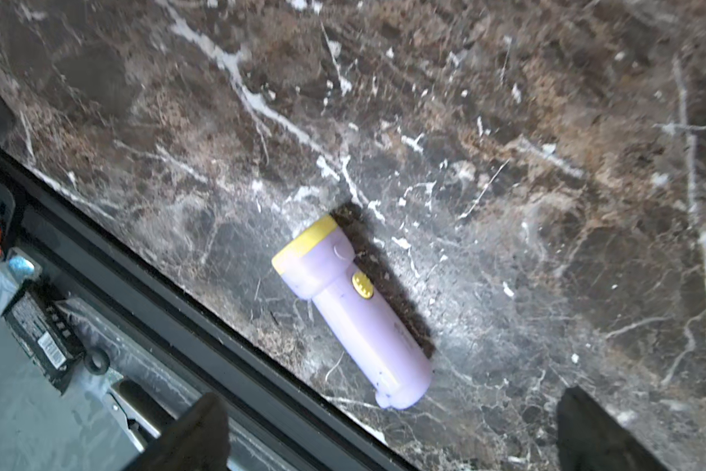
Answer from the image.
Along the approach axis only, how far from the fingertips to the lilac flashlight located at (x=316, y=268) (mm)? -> ~117 mm
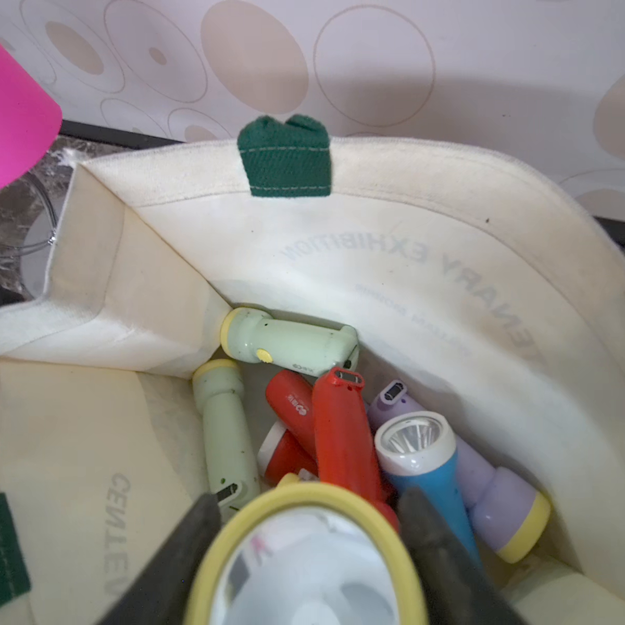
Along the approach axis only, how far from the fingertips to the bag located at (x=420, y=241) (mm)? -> ~102 mm
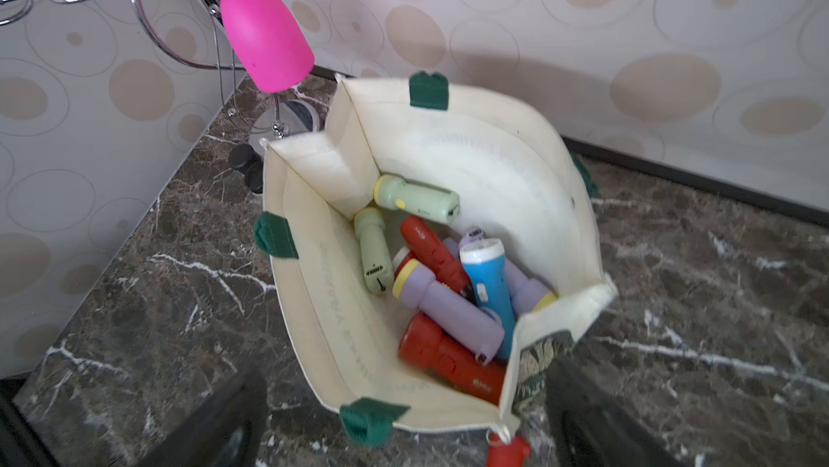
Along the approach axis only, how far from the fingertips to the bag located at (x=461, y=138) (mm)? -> ~257 mm
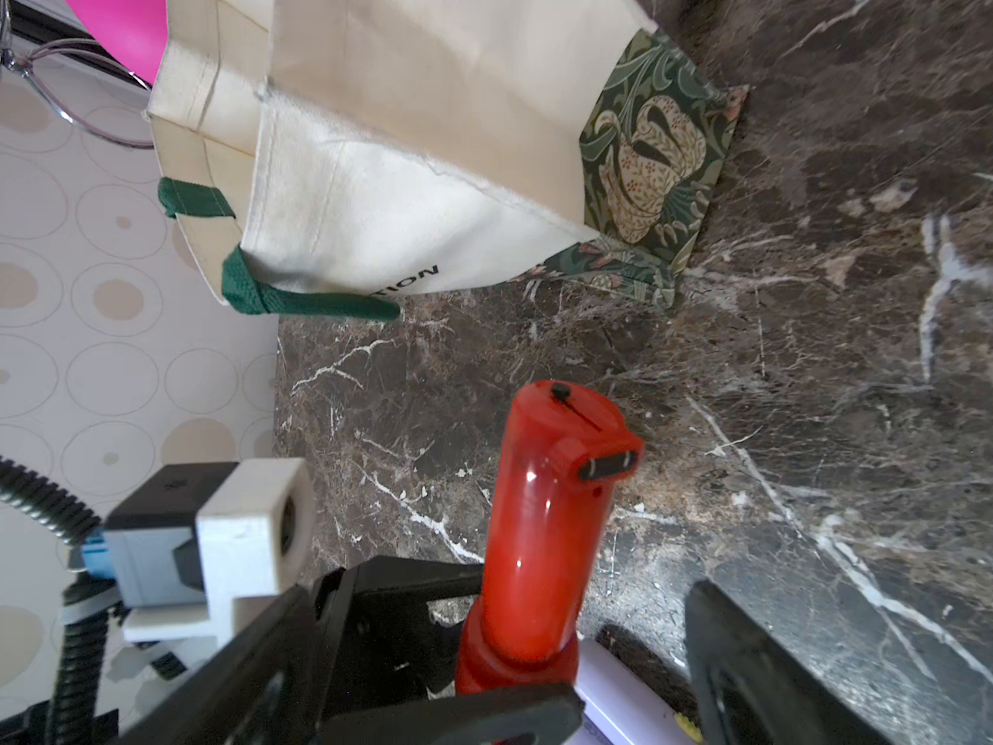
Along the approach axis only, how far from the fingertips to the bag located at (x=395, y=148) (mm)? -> ~98 mm
